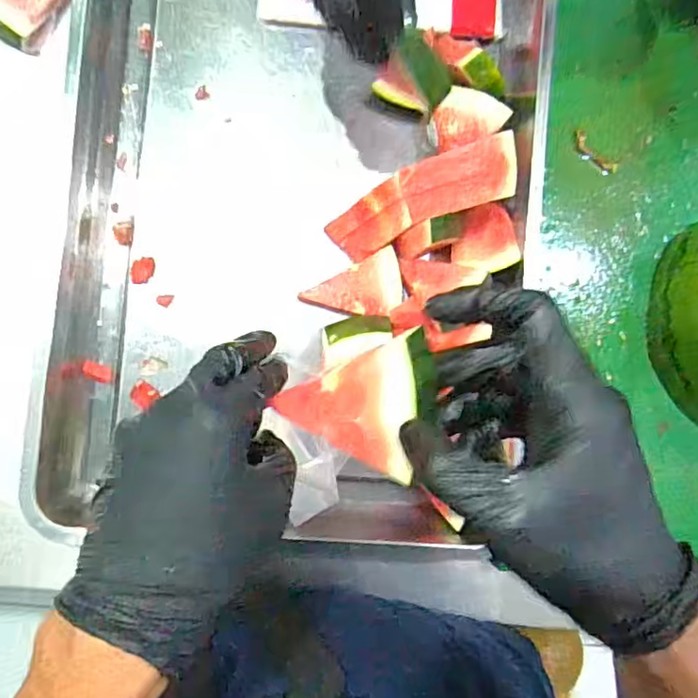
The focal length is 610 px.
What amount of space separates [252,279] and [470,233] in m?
0.193

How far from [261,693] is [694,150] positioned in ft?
1.899

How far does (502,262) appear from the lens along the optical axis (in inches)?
19.72

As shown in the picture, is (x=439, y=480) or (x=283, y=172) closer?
(x=439, y=480)

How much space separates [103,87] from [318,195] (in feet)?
0.645

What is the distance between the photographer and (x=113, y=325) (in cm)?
50.2

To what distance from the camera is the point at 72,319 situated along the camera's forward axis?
477 mm

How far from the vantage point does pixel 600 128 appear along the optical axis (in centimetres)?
56.1

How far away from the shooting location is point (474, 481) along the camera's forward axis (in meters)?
0.237

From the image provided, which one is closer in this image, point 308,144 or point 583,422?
point 583,422

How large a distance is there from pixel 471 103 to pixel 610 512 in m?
0.401

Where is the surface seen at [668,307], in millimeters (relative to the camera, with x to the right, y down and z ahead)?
(278, -36, 532)

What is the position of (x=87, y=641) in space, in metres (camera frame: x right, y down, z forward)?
(-0.096, 0.106, 0.218)

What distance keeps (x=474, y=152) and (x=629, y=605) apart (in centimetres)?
34.1

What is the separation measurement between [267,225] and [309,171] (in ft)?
0.199

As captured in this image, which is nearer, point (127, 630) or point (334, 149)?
point (127, 630)

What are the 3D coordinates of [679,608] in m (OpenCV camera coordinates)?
(0.128, 0.100, 0.235)

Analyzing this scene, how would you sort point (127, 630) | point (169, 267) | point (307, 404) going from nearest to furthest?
point (127, 630), point (307, 404), point (169, 267)

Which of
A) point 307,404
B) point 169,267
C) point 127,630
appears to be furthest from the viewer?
point 169,267

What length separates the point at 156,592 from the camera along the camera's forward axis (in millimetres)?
224

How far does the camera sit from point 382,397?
0.887 feet

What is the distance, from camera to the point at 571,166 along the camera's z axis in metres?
0.555

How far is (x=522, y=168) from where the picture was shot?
1.704 feet
